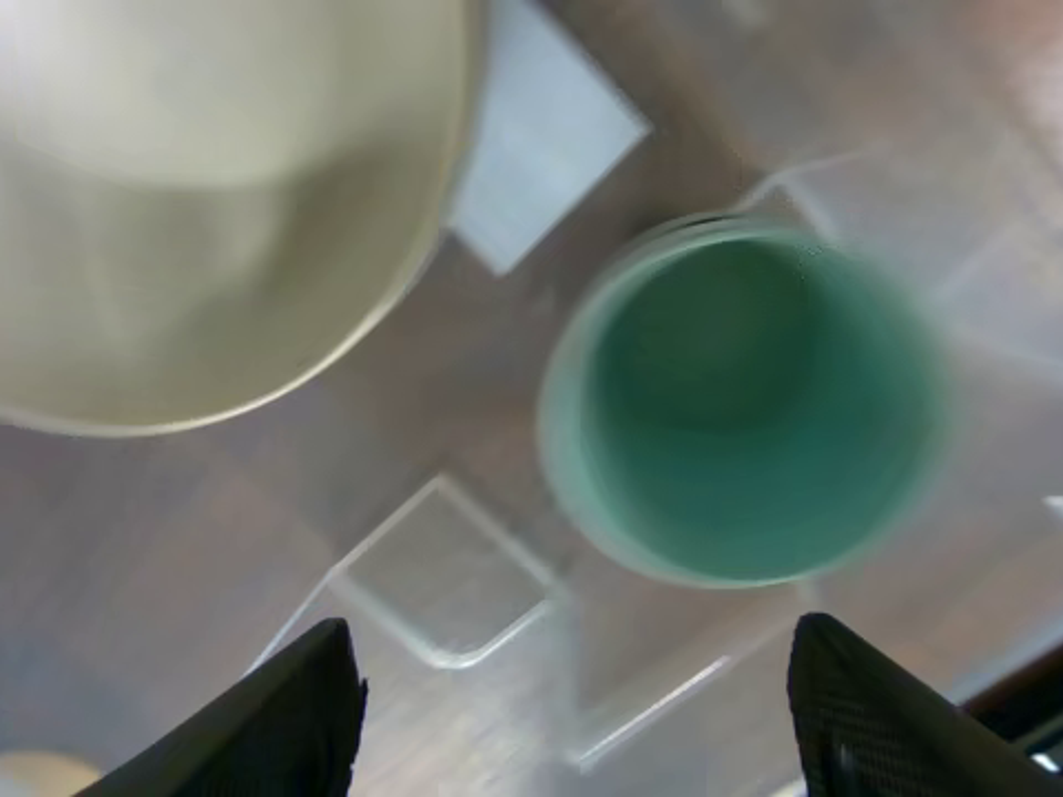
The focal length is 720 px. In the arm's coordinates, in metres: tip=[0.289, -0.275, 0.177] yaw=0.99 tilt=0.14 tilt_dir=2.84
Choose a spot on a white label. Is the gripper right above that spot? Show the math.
White label: pixel (537, 145)
Going straight down, the gripper lands at: (590, 470)
Offset right in the picture: about -0.023 m
Offset up in the picture: about 0.068 m
Picture right, in the arm's axes = (cos(yaw), sin(yaw)) = (cos(0.99), sin(0.99)) = (0.549, 0.836)
Picture up, in the arm's axes = (-sin(yaw), cos(yaw)) = (-0.836, 0.549)
Move = offset right * picture right + offset up * picture up = -0.023 * (0.549, 0.836) + 0.068 * (-0.836, 0.549) = (-0.069, 0.018) m
Target = tip + move = (0.289, -0.275) + (-0.069, 0.018) = (0.220, -0.257) m
Length of the move = sqrt((-0.069)^2 + 0.018^2) = 0.071 m
Lined up (within 0.02 m)? 0.071 >= 0.02, so no
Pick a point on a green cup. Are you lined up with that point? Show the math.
Green cup: pixel (747, 399)
Going straight down, the gripper lands at: (590, 470)
Offset right in the picture: about 0.049 m
Offset up in the picture: about -0.011 m (as if seen from straight overhead; perspective puts the point's pixel above the landing spot)
Picture right, in the arm's axes = (cos(yaw), sin(yaw)) = (cos(0.99), sin(0.99)) = (0.549, 0.836)
Picture up, in the arm's axes = (-sin(yaw), cos(yaw)) = (-0.836, 0.549)
Move = offset right * picture right + offset up * picture up = 0.049 * (0.549, 0.836) + (-0.011) * (-0.836, 0.549) = (0.036, 0.035) m
Target = tip + move = (0.289, -0.275) + (0.036, 0.035) = (0.325, -0.240) m
Length of the move = sqrt(0.036^2 + 0.035^2) = 0.050 m
Lined up (within 0.02 m)? 0.050 >= 0.02, so no
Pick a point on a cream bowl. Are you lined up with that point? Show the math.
Cream bowl: pixel (138, 200)
Going straight down, the gripper lands at: (590, 470)
Offset right in the picture: about -0.151 m
Offset up in the picture: about 0.051 m
Picture right, in the arm's axes = (cos(yaw), sin(yaw)) = (cos(0.99), sin(0.99)) = (0.549, 0.836)
Picture up, in the arm's axes = (-sin(yaw), cos(yaw)) = (-0.836, 0.549)
Move = offset right * picture right + offset up * picture up = -0.151 * (0.549, 0.836) + 0.051 * (-0.836, 0.549) = (-0.126, -0.098) m
Target = tip + move = (0.289, -0.275) + (-0.126, -0.098) = (0.163, -0.373) m
Length of the move = sqrt((-0.126)^2 + (-0.098)^2) = 0.160 m
Lined up (within 0.02 m)? 0.160 >= 0.02, so no
